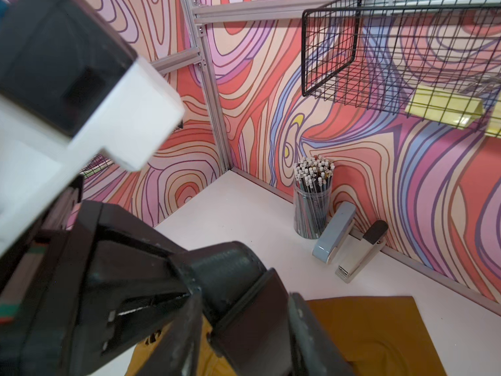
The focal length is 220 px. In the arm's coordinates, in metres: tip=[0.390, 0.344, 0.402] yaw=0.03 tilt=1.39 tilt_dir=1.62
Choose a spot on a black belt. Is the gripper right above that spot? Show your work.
Black belt: pixel (232, 266)
Going straight down, the gripper lands: below the picture
Offset right in the picture ≈ -0.009 m
Offset up in the picture ≈ 0.021 m
Picture right, in the arm's axes = (cos(yaw), sin(yaw)) = (cos(0.03), sin(0.03)) = (1.000, 0.030)
Picture up, in the arm's axes = (-sin(yaw), cos(yaw)) = (-0.030, 1.000)
Move = offset right × picture right + offset up × picture up = -0.009 × (1.000, 0.030) + 0.021 × (-0.030, 1.000) = (-0.010, 0.021) m
Target = tip + move = (0.390, 0.344) + (-0.010, 0.021) = (0.380, 0.365) m
Distance to move = √((-0.010)² + 0.021²) = 0.023 m
Lined up (within 0.02 m)? 0.023 ≥ 0.02, so no
